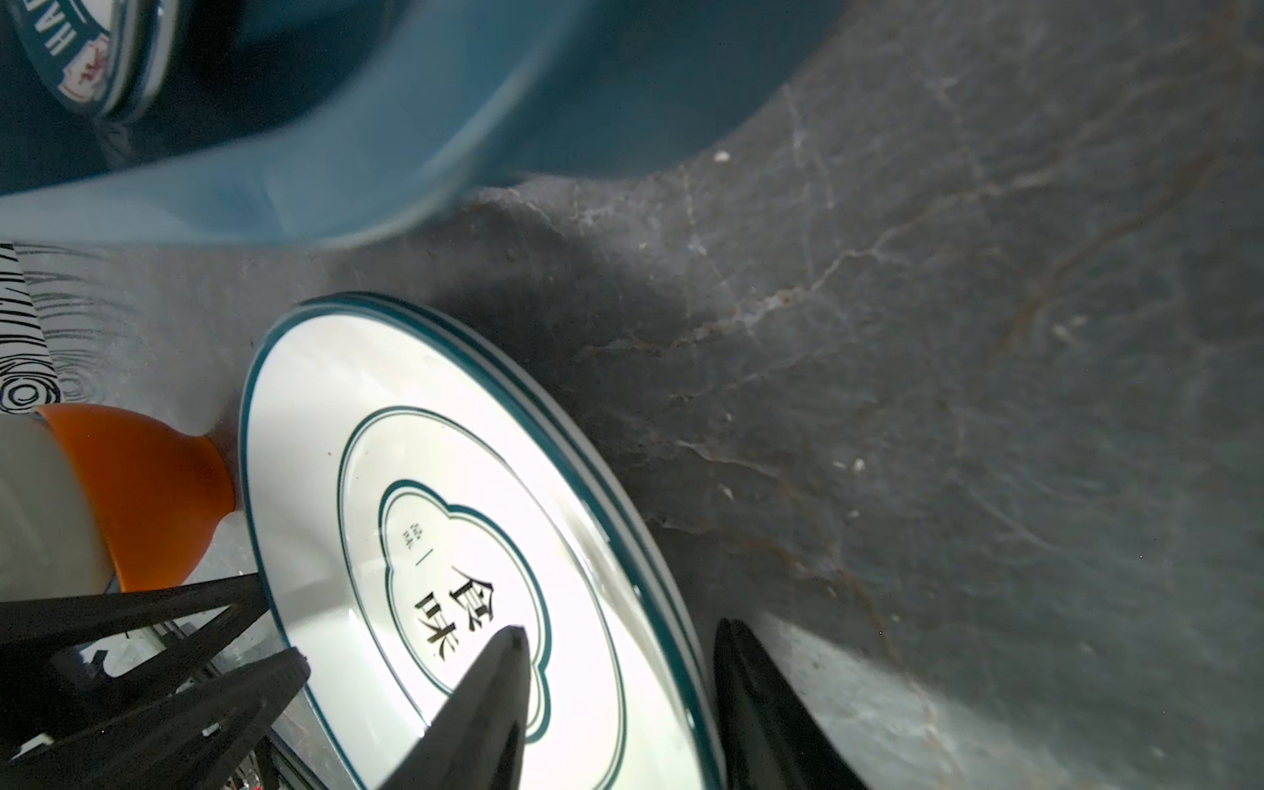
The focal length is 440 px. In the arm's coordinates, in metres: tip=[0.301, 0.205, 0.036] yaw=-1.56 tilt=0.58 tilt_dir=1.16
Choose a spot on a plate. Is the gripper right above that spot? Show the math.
Plate: at (441, 514)
Going straight down, the gripper lands at: (663, 576)
Error right in the image ≈ -0.073 m
Error up in the image ≈ 0.003 m
Image right, in the arm's axes = (cos(yaw), sin(yaw)) = (cos(-1.56), sin(-1.56)) = (0.011, -1.000)
Image up, in the arm's axes = (-sin(yaw), cos(yaw)) = (1.000, 0.011)
Move = error right × image right + error up × image up = -0.073 × (0.011, -1.000) + 0.003 × (1.000, 0.011) = (0.002, 0.073) m
Goal = tip + move = (0.301, 0.205) + (0.002, 0.073) = (0.303, 0.278) m
Length of the move = √(0.002² + 0.073²) = 0.073 m
Lined up (within 0.02 m)? 0.073 ≥ 0.02, so no
